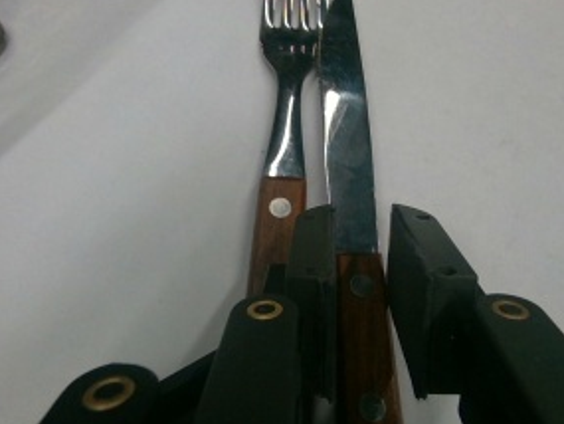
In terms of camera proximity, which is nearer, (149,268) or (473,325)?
(473,325)

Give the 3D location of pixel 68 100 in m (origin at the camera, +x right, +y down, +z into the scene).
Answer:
(-0.068, -0.036, 0.145)

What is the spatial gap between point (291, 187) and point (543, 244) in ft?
0.239

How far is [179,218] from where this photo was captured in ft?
0.410

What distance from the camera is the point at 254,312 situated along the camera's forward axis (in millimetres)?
67

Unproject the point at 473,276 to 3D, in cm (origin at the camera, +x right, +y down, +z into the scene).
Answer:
(3.2, 1.1, 6.8)

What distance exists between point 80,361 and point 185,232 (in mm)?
40

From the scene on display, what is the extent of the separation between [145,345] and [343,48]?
0.110 meters

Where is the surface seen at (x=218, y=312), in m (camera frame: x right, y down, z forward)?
(-0.016, 0.026, 0.113)

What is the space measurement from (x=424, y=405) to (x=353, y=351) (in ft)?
0.099

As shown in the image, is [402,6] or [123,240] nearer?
[123,240]

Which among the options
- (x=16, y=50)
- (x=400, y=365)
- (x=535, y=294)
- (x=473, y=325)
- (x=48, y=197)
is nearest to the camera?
(x=473, y=325)

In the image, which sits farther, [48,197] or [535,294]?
[48,197]

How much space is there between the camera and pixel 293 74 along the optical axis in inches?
5.60

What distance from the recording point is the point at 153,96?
0.473ft

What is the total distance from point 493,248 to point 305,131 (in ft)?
0.215

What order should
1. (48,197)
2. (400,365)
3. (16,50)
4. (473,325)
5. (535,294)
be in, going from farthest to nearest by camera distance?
(16,50), (48,197), (535,294), (400,365), (473,325)

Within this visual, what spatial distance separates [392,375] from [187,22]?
0.137 meters

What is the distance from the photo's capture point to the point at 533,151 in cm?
12.8

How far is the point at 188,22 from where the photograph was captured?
158 mm

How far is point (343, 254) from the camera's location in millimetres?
94

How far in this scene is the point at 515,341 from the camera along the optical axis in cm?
5.7

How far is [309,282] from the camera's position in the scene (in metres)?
0.071
